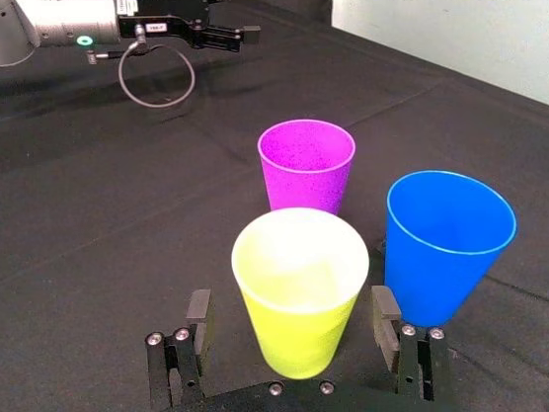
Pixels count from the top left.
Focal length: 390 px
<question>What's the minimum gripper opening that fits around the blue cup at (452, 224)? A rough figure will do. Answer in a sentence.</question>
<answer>That'd be about 2 inches.</answer>
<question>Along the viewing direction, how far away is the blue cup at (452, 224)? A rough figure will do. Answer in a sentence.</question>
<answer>The blue cup at (452, 224) sits about 9 inches away.</answer>
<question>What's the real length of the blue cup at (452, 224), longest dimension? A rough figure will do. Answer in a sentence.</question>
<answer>That's around 3 inches.</answer>
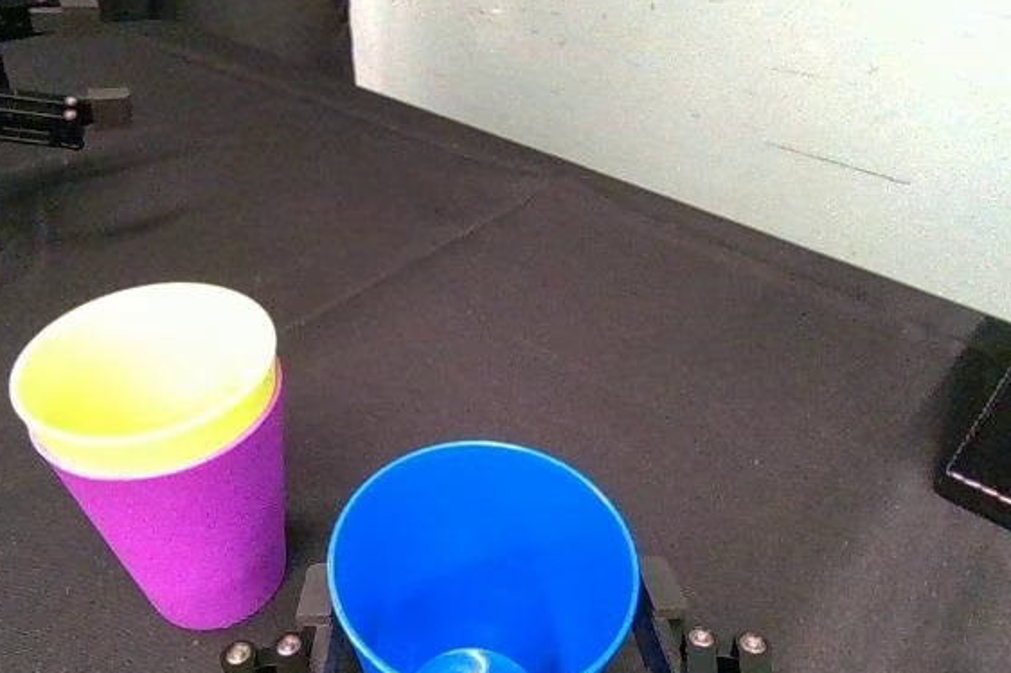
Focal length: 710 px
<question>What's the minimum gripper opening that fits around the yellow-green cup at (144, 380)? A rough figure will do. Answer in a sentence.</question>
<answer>That'd be about 2 inches.</answer>
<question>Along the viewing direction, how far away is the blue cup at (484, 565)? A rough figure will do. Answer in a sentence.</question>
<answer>The blue cup at (484, 565) sits about 8 inches away.</answer>
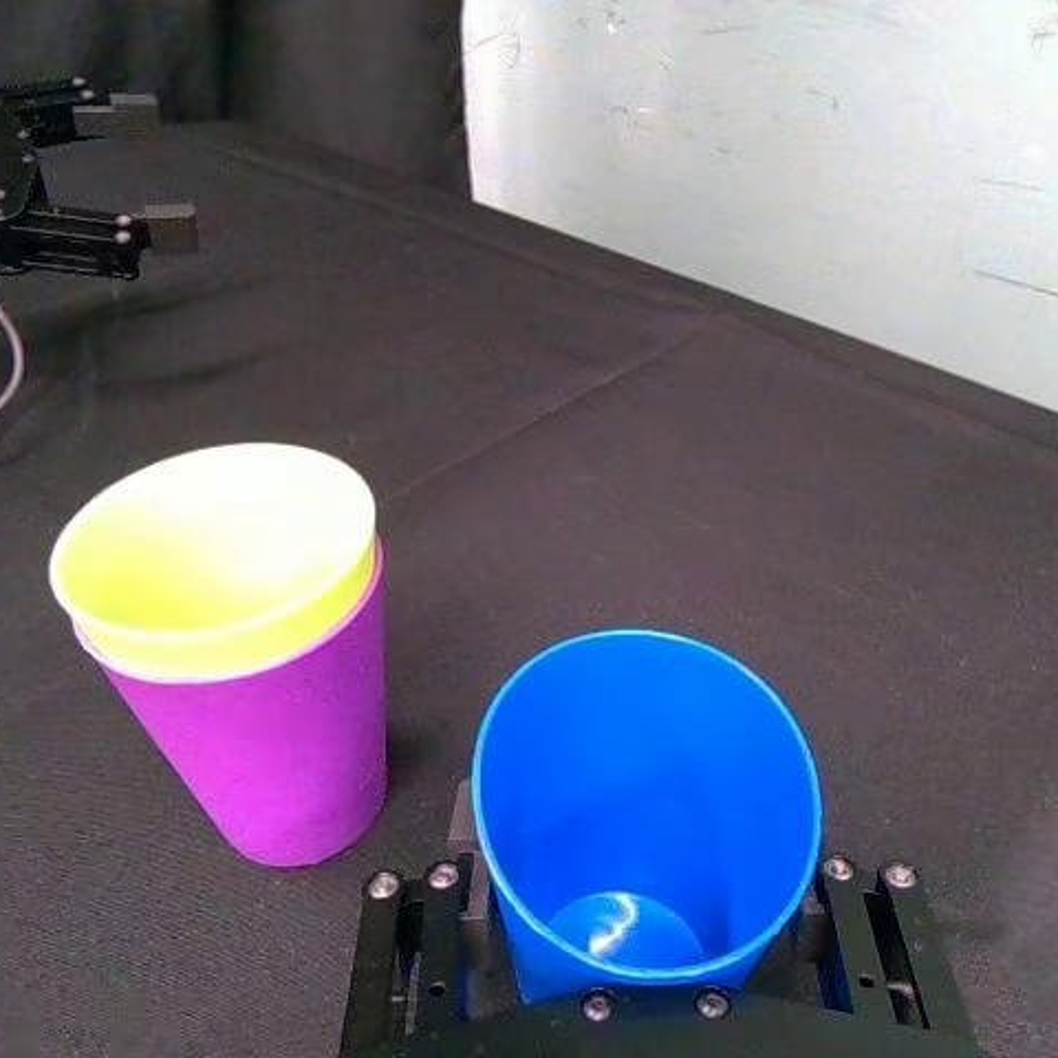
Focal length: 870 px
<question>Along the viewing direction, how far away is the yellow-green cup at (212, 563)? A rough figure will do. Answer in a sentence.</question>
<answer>The yellow-green cup at (212, 563) sits about 8 inches away.</answer>
